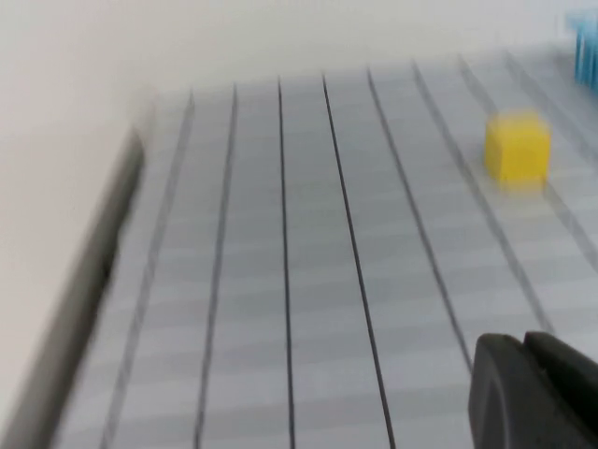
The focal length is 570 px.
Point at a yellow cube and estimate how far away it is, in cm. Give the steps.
Location: (518, 136)
Endpoints: (485, 150), (549, 150)
Apparent span = 549 - 485 = 64 px
Actual span: about 4.9 cm
Depth = focal length * actual span / apparent span = 570 * 4.9 / 64 = 43.6 cm
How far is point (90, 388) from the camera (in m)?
0.342
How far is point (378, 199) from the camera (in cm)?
46.5
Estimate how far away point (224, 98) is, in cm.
66.7
